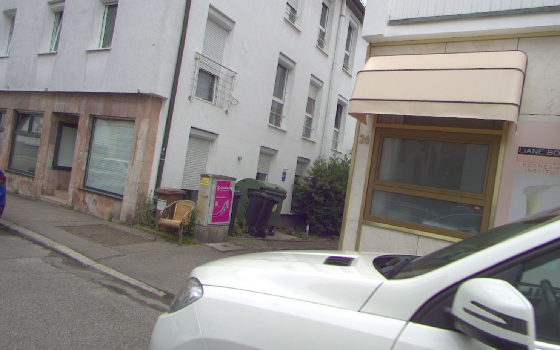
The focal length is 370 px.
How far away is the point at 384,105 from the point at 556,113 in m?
1.94

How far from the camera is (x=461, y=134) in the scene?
461cm

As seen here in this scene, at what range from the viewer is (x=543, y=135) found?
415 cm

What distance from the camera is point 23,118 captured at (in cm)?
1164

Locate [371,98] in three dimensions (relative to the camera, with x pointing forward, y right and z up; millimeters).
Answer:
(4472, 1112, 895)

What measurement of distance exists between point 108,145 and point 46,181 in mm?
2686

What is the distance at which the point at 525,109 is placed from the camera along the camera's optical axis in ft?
13.9

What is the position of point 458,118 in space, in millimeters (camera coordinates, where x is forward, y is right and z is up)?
(3900, 1913, 585)

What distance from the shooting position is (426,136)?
15.8 feet

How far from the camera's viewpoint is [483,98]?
381 cm

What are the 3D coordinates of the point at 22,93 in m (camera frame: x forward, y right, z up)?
(11.32, -7.49, 2.28)

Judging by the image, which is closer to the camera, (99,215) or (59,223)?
(59,223)

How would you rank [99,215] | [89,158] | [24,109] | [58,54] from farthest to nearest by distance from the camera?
[24,109] > [58,54] > [89,158] > [99,215]

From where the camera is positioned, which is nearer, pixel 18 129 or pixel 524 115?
pixel 524 115

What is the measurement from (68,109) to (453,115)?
9.52 m

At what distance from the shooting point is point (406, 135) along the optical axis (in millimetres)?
4965

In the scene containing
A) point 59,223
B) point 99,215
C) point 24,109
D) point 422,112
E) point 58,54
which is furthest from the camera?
point 24,109

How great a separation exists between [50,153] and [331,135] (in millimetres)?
9715

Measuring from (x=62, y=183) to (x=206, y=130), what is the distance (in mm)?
4577

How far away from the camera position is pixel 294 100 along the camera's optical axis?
12.6m

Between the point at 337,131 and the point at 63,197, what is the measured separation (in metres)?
10.6

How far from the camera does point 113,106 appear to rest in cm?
892

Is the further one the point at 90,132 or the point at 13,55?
the point at 13,55
